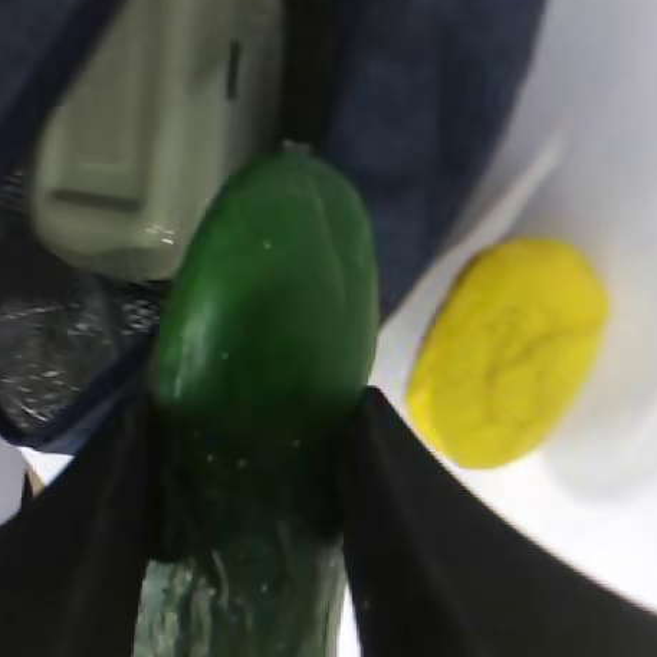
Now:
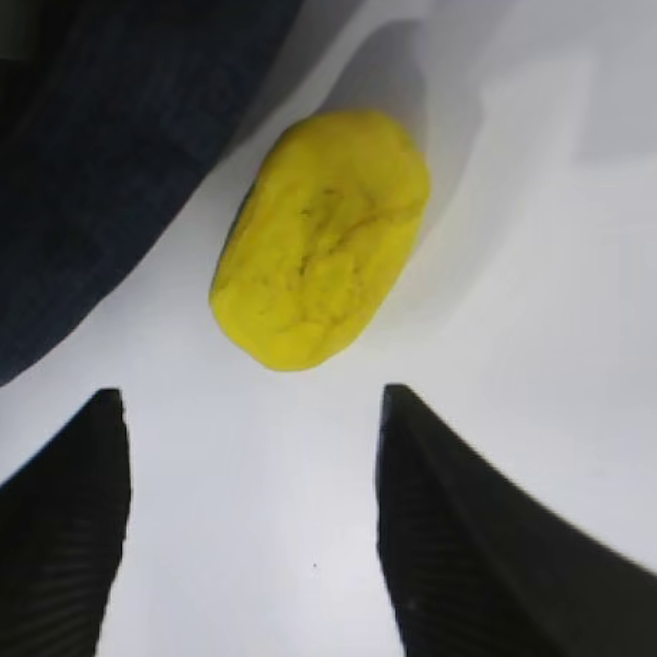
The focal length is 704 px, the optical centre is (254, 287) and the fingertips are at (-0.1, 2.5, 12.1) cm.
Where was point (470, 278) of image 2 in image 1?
[656, 387]
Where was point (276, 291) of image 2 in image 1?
[465, 395]
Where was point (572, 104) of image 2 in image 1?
out of view
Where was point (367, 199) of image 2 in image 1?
[547, 317]
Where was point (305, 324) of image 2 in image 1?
[492, 426]
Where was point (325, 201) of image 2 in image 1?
[508, 318]
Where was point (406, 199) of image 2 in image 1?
[584, 318]
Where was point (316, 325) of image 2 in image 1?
[503, 428]
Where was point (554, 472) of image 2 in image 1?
out of view
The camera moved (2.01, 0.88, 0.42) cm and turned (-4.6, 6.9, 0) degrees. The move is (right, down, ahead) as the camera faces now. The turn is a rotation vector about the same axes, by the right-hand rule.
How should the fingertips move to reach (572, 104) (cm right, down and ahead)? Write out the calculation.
Same point in image 1: out of view, so can't triangulate
Depth: about 19.3 cm
Right of the camera = (x - centre x) * depth / focal length = (572 - 254) * 19.3 / 704 = 8.7 cm
Down from the camera = (y - centre y) * depth / focal length = (104 - 287) * 19.3 / 704 = -5.0 cm
From the fingertips = (right, down, depth) - fingertips = (8.7, -5.0, 19.3) - (-0.1, 2.5, 12.1) = (8.8, -7.5, 7.2) cm
Between the fingers? no
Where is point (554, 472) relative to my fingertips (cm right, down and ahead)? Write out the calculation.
Same point in image 1: out of view, so can't triangulate
Depth: about 20.7 cm
Right of the camera = (x - centre x) * depth / focal length = (554 - 254) * 20.7 / 704 = 8.8 cm
Down from the camera = (y - centre y) * depth / focal length = (472 - 287) * 20.7 / 704 = 5.4 cm
From the fingertips = (right, down, depth) - fingertips = (8.8, 5.4, 20.7) - (-0.1, 2.5, 12.1) = (8.9, 2.9, 8.6) cm
Between the fingers? no
